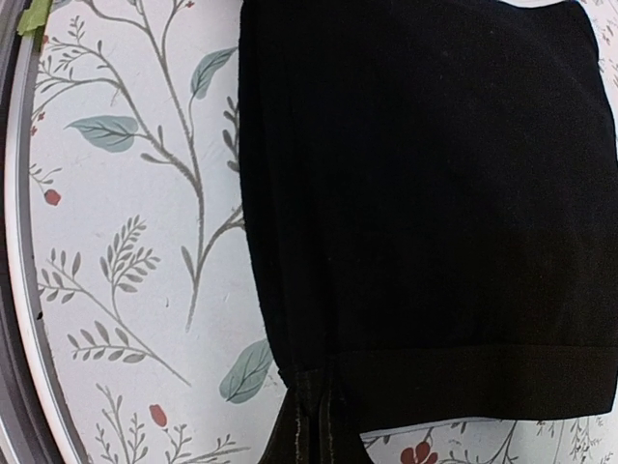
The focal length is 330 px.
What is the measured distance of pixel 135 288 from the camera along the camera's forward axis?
97 mm

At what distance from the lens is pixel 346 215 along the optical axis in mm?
103

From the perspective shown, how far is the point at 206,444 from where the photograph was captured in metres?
0.09

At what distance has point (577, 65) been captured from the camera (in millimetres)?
125

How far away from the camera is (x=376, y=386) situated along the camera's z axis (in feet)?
0.32

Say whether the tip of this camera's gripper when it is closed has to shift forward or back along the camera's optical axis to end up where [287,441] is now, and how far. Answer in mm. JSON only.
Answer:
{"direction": "back", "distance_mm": 29}

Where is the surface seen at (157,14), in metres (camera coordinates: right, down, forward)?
(-0.067, -0.095, 0.113)

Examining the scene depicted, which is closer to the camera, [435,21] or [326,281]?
[326,281]

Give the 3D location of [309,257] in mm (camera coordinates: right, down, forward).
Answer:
(0, 8, 99)

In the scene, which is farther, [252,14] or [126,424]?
[252,14]

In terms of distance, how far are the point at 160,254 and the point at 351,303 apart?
63mm

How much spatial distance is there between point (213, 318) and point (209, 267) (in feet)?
0.05

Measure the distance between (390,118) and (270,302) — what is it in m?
0.07

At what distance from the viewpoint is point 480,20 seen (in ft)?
0.40

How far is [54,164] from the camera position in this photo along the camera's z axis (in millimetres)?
99

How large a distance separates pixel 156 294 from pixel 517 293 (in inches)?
4.94

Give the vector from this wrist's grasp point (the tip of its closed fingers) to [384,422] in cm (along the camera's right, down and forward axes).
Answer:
(2.4, 1.3, 0.4)

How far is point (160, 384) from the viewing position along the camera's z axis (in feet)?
0.31

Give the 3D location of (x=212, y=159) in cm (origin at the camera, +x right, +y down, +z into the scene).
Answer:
(-3.3, -2.4, 10.6)

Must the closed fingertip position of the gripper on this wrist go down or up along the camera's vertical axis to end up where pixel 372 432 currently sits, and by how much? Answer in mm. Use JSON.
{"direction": "down", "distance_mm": 19}

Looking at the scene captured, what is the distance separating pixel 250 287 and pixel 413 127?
0.257ft

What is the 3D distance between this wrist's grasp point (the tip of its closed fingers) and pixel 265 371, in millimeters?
18

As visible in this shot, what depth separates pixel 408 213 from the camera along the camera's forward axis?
0.10m

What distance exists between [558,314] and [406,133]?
0.09 meters
